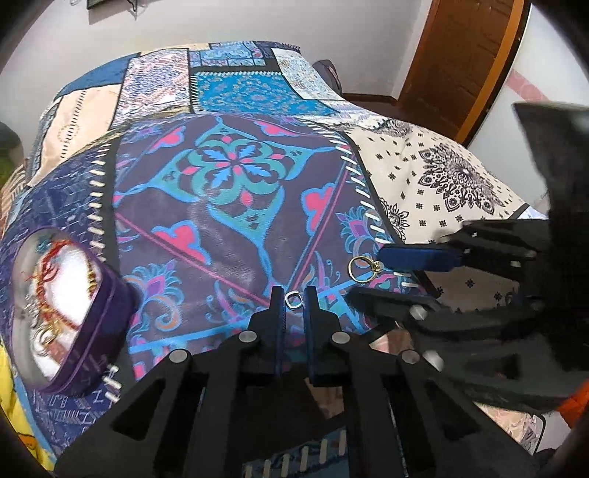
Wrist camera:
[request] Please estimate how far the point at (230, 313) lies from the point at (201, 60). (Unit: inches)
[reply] roughly 22.4 inches
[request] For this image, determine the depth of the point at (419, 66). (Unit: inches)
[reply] 48.8 inches or so.
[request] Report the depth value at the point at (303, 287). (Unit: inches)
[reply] Approximately 5.1 inches.
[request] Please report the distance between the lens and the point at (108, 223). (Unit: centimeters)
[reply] Looks like 11.2 centimeters.
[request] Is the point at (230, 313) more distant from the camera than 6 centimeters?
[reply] Yes
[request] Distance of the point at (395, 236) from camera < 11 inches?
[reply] Yes
